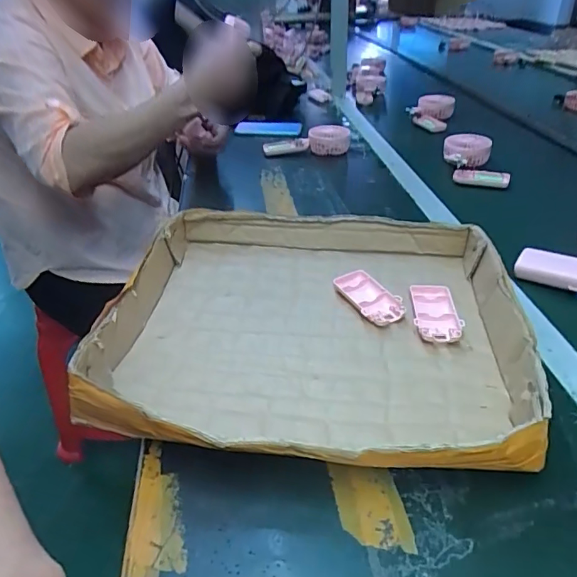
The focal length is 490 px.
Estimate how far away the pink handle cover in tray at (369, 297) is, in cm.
57.1
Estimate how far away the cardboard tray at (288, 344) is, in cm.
51.8
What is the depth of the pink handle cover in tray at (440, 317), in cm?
54.2
